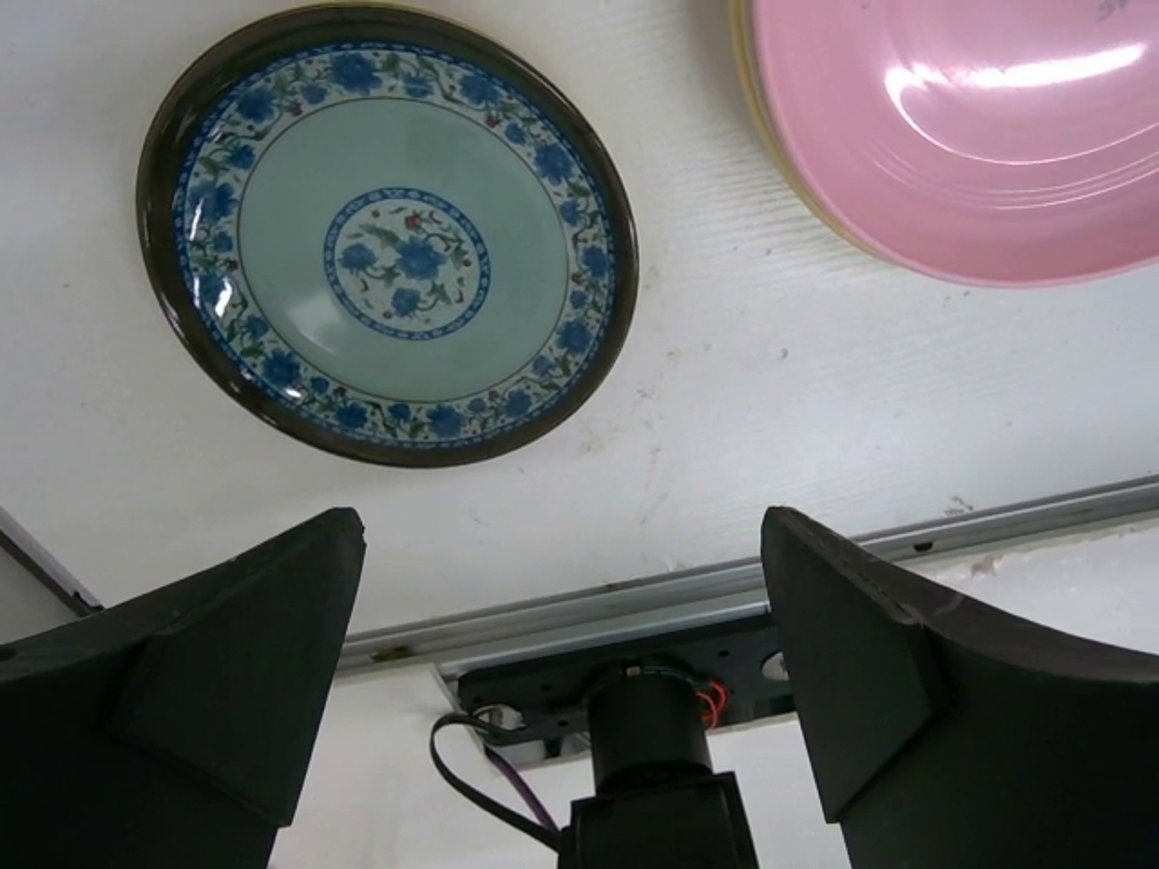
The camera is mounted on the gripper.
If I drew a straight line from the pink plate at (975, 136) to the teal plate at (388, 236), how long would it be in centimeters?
~18.5 centimeters

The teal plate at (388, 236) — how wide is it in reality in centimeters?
~14.9 centimeters

